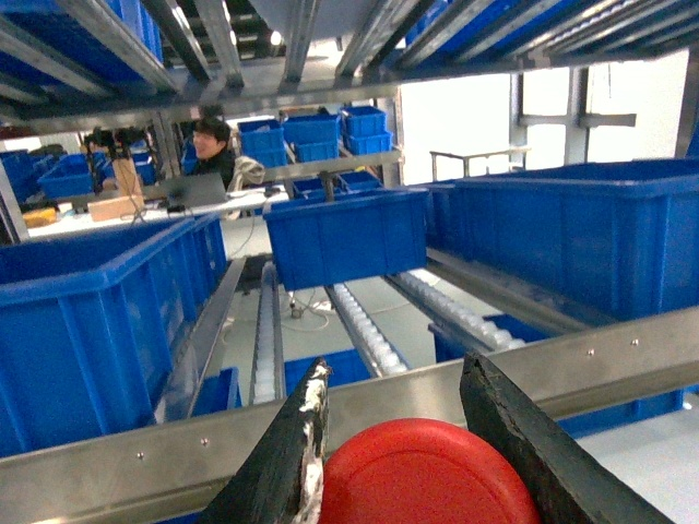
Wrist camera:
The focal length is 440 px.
What distance is the large blue plastic bin at (99,329) from the camera at?
38.0 cm
depth check: the spot at (91,350) beyond the spot at (211,71)? Answer yes or no.
no
What's the spatial distance between the large blue plastic bin at (99,329) and the spot at (150,415)?
11.0 cm
From where this photo was taken, how far away is the spot at (150,415)?
43.6 cm
How distant is the spot at (211,71) from the spot at (91,350)?
90.9 cm
